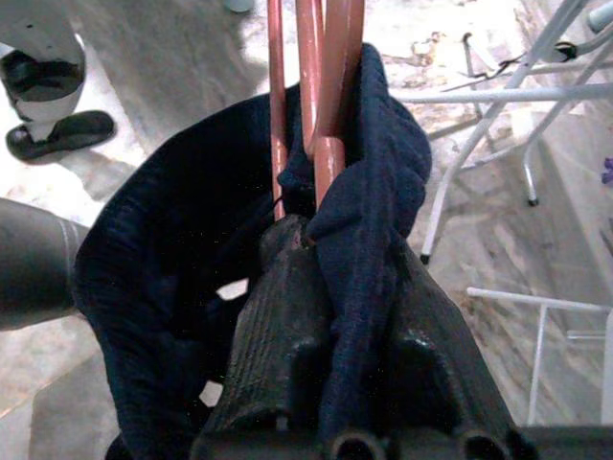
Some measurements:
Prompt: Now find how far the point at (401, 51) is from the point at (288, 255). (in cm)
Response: The Euclidean distance from the point at (288, 255) to the point at (401, 51) measures 118.9 centimetres.

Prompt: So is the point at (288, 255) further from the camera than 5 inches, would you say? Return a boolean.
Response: False

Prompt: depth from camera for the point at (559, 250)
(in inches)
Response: The estimated depth of the point at (559, 250) from the camera is 46.7 inches.

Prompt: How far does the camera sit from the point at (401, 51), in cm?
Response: The point at (401, 51) sits 110.7 centimetres from the camera.

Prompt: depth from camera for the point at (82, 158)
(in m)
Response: Measured from the camera, the point at (82, 158) is 0.772 metres away.

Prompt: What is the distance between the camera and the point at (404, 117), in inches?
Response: Measured from the camera, the point at (404, 117) is 3.3 inches away.

